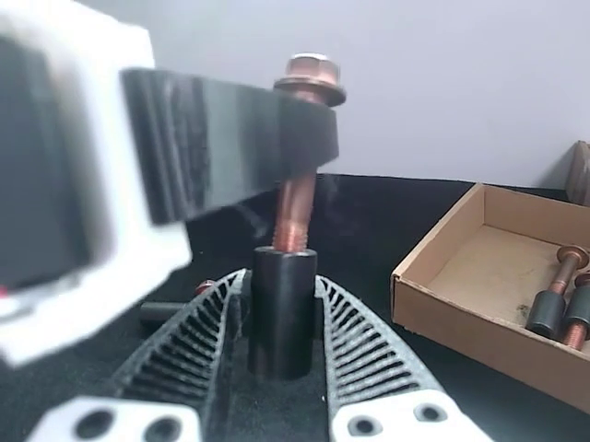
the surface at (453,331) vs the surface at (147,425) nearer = The surface at (147,425).
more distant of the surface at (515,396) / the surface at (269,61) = The surface at (269,61).
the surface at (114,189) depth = 6.2 cm.
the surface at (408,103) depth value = 42.5 cm.
